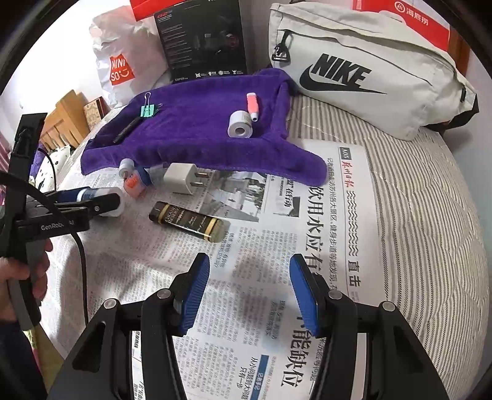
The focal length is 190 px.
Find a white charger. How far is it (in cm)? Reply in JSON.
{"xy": [180, 175], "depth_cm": 18.1}
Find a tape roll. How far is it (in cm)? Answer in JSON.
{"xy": [240, 122], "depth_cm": 20.7}
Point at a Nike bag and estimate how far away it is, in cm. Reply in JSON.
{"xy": [332, 60], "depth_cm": 20.3}
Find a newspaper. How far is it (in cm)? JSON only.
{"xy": [248, 346], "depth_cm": 11.5}
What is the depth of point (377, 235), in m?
0.150
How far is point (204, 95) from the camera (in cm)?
31.6
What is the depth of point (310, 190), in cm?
18.3
